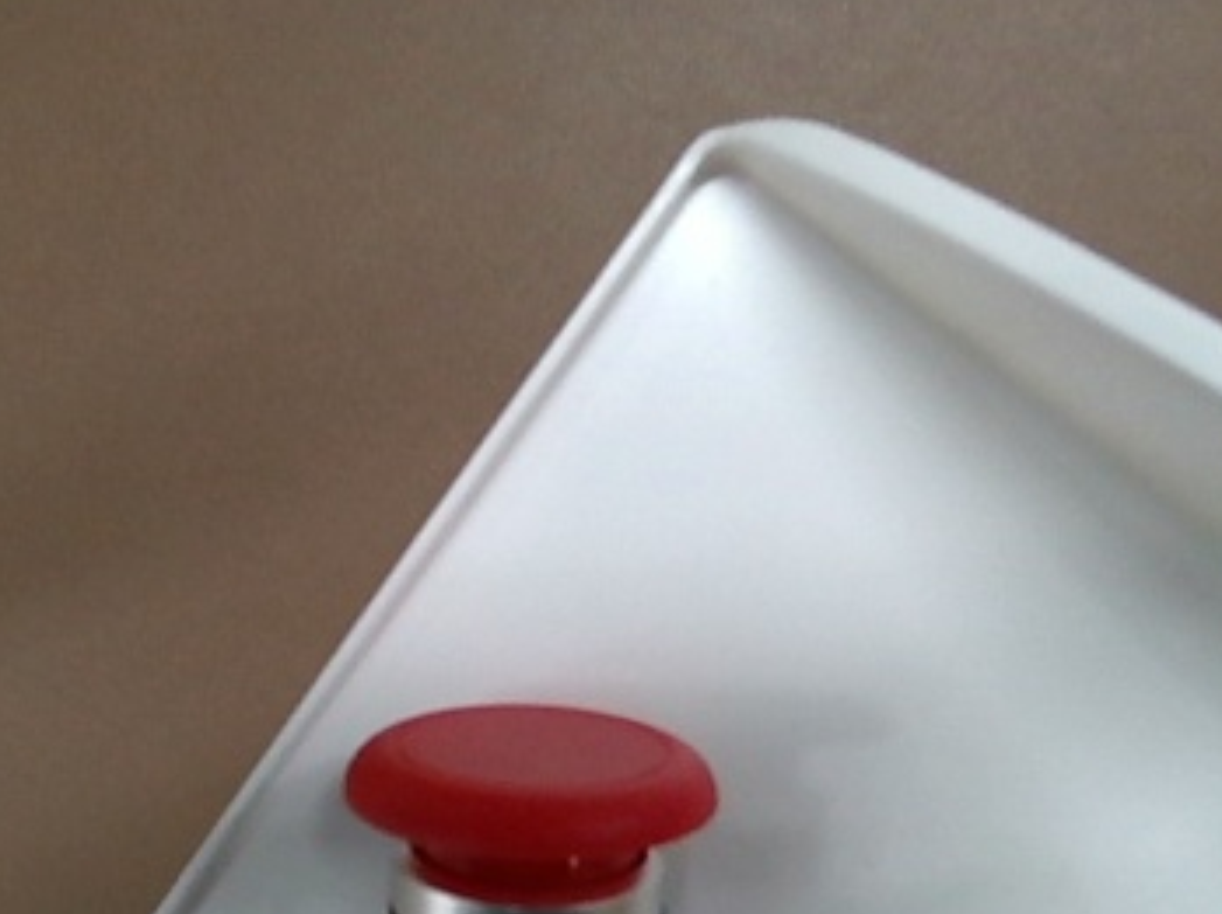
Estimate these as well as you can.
the red-capped button depth from viewpoint: 5 in.
